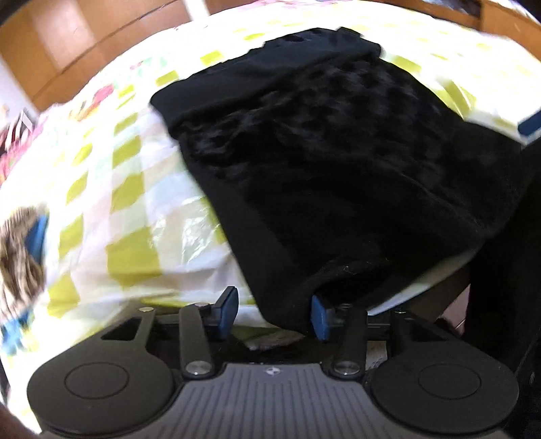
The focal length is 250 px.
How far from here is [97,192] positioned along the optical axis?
0.283 m

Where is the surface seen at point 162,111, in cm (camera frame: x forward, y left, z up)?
(31.1, 15.9, 17.9)

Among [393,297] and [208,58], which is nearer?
[393,297]

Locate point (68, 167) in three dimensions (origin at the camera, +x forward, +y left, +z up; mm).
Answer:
(363, 398, 132)

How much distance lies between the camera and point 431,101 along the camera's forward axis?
0.732ft

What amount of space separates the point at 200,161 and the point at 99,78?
945 mm

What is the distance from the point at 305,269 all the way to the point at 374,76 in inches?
10.78

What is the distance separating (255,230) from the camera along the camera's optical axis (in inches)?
7.38

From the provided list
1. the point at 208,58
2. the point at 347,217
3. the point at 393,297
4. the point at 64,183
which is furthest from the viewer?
the point at 208,58

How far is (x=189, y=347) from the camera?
6.9 cm

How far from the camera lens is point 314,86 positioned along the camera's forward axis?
271 mm

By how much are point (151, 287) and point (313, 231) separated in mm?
142

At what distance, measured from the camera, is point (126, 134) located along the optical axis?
352 millimetres

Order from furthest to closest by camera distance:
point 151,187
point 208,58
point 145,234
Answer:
point 208,58 → point 151,187 → point 145,234

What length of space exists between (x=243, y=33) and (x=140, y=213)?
0.542 m

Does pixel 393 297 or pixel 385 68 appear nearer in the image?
pixel 393 297

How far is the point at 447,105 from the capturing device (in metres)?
0.225

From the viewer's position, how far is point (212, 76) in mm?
343

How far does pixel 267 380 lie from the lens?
0.184 ft

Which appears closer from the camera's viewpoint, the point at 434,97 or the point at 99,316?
the point at 99,316

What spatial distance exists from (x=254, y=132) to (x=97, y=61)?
2293 mm

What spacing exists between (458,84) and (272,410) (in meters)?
0.401

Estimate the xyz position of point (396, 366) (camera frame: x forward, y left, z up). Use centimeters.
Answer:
(5.6, -3.4, -3.6)
